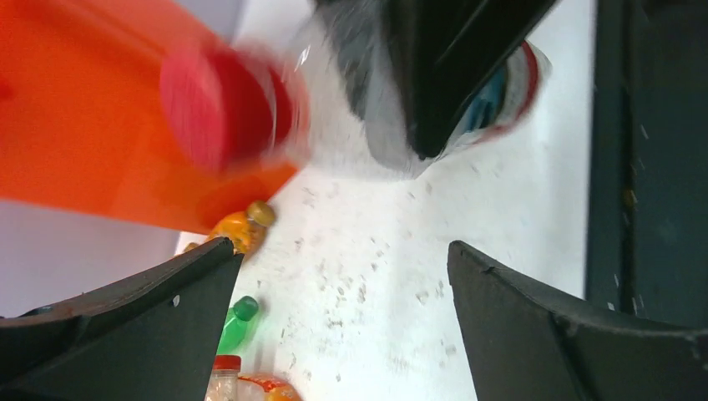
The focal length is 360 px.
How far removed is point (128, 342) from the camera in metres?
0.078

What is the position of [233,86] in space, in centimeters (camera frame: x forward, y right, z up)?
(7.7, -2.5, 2.5)

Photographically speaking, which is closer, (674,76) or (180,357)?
(180,357)

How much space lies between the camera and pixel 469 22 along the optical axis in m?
0.114

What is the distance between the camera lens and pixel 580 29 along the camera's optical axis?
0.362m

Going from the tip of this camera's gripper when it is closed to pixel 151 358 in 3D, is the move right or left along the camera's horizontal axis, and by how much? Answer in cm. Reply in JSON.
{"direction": "left", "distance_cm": 4.4}

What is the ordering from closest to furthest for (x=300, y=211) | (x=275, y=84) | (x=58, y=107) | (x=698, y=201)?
(x=275, y=84), (x=698, y=201), (x=58, y=107), (x=300, y=211)

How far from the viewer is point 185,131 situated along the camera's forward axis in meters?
0.085

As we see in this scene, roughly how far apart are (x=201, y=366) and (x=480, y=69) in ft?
0.455

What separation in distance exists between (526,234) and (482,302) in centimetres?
26.4

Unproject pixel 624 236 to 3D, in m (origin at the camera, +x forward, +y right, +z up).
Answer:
(0.295, 0.225, -0.025)

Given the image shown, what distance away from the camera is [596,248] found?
30.4 centimetres

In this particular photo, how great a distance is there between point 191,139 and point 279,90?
0.93 inches

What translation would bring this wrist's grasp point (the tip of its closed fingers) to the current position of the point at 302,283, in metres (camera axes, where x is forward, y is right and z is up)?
(0.346, -0.063, -0.091)

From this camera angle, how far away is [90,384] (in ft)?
0.222

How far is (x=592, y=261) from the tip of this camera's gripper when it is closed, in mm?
262

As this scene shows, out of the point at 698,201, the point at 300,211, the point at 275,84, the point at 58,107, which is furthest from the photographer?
the point at 300,211

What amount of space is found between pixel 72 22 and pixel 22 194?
0.218 m

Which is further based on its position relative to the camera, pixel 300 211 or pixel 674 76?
pixel 300 211

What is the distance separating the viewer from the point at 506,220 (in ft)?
1.166

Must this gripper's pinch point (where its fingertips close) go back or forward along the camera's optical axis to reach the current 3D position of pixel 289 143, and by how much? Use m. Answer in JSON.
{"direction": "back", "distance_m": 0.053}

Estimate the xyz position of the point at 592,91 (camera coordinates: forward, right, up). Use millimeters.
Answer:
(339, 228, 108)

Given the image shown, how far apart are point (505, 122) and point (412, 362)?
279 mm

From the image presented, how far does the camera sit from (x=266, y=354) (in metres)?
0.499

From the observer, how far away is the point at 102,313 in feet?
0.234

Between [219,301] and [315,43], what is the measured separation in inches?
3.69

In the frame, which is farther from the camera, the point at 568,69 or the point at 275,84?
the point at 568,69
